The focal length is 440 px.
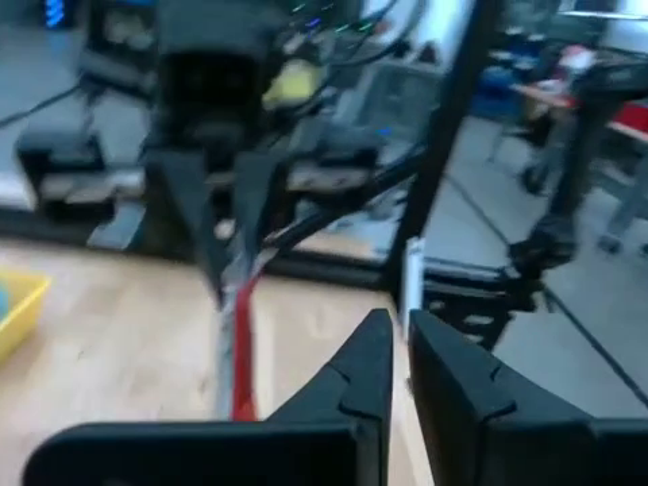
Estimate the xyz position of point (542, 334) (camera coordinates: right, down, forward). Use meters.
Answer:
(1.129, 0.472, 2.170)

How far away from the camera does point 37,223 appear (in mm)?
624

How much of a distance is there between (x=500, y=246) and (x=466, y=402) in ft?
10.09

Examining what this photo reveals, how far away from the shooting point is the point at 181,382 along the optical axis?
46.0cm

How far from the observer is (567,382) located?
187.5 centimetres

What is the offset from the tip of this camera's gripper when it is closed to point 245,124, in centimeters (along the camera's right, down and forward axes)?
(-6.1, -8.4, 13.2)

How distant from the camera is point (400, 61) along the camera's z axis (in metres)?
1.47

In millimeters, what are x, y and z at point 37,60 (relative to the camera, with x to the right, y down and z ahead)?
(-2568, -1644, 4120)

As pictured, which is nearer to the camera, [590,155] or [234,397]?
[234,397]

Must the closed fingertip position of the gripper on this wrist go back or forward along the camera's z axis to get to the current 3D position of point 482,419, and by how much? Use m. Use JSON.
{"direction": "back", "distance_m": 0.050}

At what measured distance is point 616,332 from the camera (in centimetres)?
231.7

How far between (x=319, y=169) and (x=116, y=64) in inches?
36.31

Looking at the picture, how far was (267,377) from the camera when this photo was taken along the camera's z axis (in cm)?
49.0

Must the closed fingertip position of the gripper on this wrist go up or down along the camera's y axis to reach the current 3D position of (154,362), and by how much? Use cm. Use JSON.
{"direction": "down", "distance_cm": 10.7}

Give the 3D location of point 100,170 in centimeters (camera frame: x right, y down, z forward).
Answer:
(-11.2, -3.6, 22.9)

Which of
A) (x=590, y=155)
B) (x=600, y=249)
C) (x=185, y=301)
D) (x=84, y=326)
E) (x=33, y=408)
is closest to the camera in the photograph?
(x=33, y=408)

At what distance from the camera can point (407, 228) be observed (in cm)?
64.4

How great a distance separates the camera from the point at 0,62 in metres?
3.81

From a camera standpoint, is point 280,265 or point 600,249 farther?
point 600,249

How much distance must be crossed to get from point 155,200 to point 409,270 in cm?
46.5

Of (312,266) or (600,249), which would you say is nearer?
(312,266)

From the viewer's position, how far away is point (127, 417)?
0.41 metres

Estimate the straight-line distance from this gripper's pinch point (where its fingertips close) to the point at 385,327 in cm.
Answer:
1.6

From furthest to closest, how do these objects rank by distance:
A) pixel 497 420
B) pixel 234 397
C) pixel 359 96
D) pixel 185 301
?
pixel 359 96
pixel 185 301
pixel 234 397
pixel 497 420

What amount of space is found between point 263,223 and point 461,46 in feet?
1.40

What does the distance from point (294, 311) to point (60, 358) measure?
0.887ft

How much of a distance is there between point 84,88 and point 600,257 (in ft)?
11.41
